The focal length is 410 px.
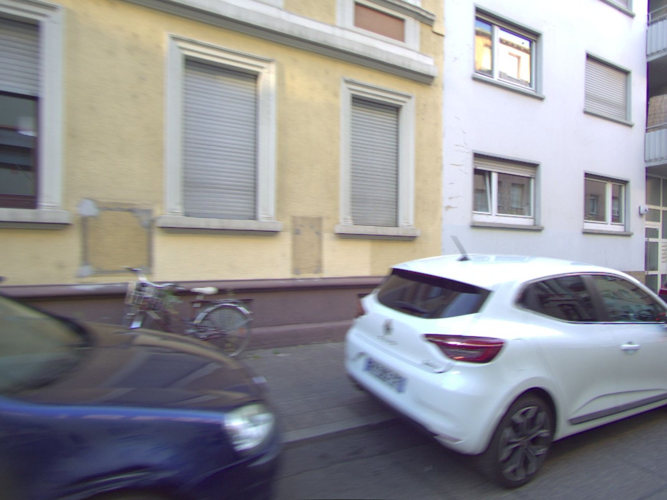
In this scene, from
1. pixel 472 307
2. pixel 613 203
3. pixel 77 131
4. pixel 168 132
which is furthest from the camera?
pixel 613 203

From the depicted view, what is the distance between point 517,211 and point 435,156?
283 cm

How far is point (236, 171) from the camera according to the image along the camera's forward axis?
19.1 ft

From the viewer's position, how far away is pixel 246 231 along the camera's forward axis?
18.8 feet

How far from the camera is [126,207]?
5020 millimetres

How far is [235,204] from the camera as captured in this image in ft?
19.1

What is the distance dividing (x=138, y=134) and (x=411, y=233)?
427 centimetres

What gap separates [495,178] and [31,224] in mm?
7877

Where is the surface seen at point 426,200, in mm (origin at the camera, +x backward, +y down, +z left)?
(-7208, -837, -1646)

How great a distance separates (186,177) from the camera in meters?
5.50

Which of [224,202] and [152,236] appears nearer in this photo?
[152,236]

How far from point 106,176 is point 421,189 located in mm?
4742

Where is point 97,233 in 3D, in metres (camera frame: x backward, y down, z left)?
(-4.89, -0.18, 2.75)

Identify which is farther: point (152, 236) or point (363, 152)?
point (363, 152)

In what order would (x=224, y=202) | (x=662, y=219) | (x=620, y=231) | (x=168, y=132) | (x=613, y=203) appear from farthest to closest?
(x=662, y=219), (x=613, y=203), (x=620, y=231), (x=224, y=202), (x=168, y=132)

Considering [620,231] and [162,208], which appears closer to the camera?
[162,208]

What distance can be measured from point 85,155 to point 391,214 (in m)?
4.50

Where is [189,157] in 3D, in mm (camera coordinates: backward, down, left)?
(-5515, -1172, 1903)

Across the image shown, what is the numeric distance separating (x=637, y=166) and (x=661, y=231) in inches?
107

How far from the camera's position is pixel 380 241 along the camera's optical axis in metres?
6.75

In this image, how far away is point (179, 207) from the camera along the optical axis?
17.7 feet

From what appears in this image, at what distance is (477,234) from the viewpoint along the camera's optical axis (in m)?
7.78

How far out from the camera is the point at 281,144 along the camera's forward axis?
5.96 metres
